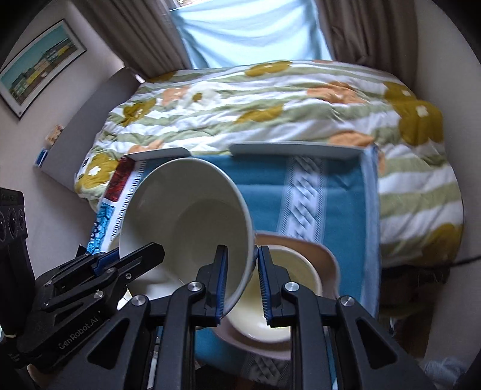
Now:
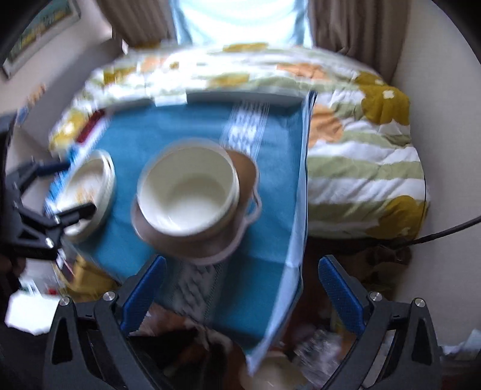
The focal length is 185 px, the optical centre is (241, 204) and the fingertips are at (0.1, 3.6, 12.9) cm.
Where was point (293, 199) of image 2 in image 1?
[360, 273]
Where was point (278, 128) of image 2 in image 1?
[339, 190]
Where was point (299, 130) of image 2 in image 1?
[361, 191]
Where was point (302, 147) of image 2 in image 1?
[368, 215]
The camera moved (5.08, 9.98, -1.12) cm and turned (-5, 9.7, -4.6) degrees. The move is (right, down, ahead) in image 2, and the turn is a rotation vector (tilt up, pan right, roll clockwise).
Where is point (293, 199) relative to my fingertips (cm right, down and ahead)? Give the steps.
Same point in image 1: (360, 273)
Lens distortion: too large to triangulate
Depth by eye ~ 25.2 cm
Right of the camera ~ 7.4 cm
Down from the camera ~ -0.7 cm
From the fingertips = (right, down, depth) - fingertips = (7.4, -0.7, 25.2) - (0.1, 3.6, 12.9) = (7.3, -4.3, 12.3) cm
Would closing now pinch that exact spot? no
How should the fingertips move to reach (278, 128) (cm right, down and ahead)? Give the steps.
Same point in image 1: (339, 190)
Lens distortion: too large to triangulate
Depth by eye ~ 30.6 cm
Right of the camera ~ 6.7 cm
Down from the camera ~ -13.6 cm
From the fingertips = (right, down, depth) - fingertips = (6.7, -13.6, 30.6) - (0.1, 3.6, 12.9) = (6.6, -17.2, 17.7) cm
Would closing now pinch that exact spot? no
